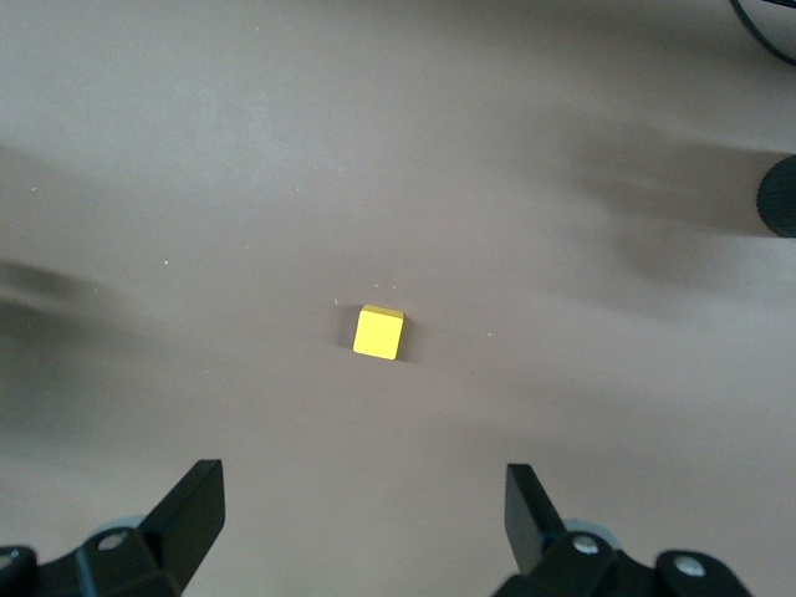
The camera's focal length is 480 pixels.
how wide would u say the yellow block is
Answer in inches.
2.0 inches or so.
